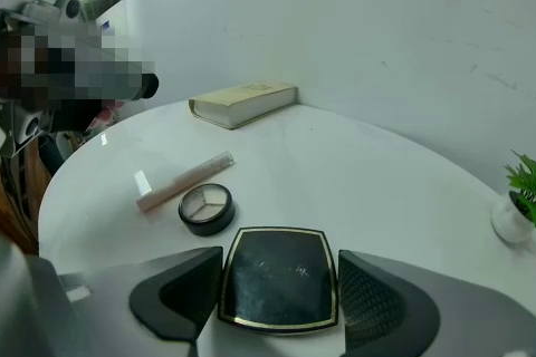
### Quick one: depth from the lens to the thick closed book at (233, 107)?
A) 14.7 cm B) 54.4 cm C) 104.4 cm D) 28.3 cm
D

